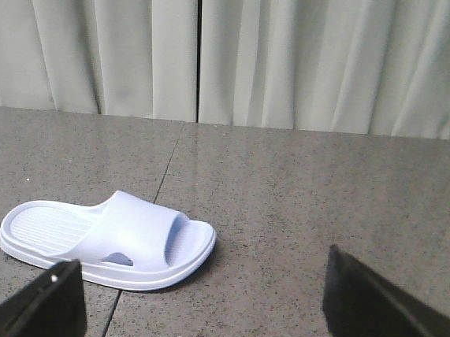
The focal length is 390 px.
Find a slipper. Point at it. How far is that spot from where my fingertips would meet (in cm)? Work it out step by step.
Where the fingertips would meet: pixel (205, 286), depth: about 11.7 cm
Slipper: pixel (132, 243), depth: about 39.6 cm
Forward = object depth - fingertip depth = 39.6 - 11.7 = 27.9 cm
Right of the fingertips: about -6.7 cm
Down from the fingertips: about 3.3 cm
Distance = sqrt(forward^2 + right^2 + down^2) = sqrt(27.9^2 + (-6.7)^2 + 3.3^2) = 28.9 cm
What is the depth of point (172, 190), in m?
0.561
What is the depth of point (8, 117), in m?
0.777
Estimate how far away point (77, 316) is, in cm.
11.0
